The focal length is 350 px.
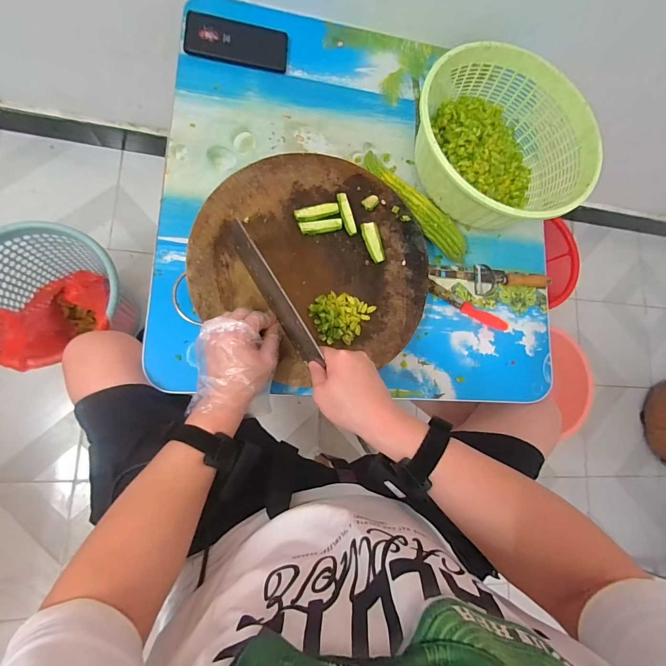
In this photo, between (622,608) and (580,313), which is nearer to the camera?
(622,608)

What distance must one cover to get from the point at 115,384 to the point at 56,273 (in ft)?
1.83

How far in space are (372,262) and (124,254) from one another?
0.75 m

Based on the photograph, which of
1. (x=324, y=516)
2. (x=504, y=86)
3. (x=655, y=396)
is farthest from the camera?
(x=655, y=396)

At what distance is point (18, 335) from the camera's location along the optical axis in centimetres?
64.6

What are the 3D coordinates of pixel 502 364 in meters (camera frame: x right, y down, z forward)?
(0.289, 0.053, 0.601)

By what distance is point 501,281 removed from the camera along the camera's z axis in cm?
60.4

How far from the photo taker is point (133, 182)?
0.97 m

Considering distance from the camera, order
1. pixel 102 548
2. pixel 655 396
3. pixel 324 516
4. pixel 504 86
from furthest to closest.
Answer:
pixel 655 396 → pixel 504 86 → pixel 324 516 → pixel 102 548

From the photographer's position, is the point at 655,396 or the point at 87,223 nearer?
the point at 87,223

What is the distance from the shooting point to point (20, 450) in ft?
2.83

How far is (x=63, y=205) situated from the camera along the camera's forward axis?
0.99m

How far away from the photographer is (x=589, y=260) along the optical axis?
122.1 centimetres

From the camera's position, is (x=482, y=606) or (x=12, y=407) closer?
(x=482, y=606)

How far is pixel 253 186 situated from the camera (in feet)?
1.66

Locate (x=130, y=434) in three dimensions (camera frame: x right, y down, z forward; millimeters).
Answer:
(-252, 126, 437)

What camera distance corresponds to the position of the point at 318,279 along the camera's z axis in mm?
507

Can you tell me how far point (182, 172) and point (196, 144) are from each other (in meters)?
0.05

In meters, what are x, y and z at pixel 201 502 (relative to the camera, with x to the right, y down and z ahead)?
(-0.136, 0.175, 0.363)

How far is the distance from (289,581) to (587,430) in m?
1.14

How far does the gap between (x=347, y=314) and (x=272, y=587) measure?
322 millimetres

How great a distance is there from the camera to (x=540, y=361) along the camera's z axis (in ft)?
1.99

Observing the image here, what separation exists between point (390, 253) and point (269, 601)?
44.1cm
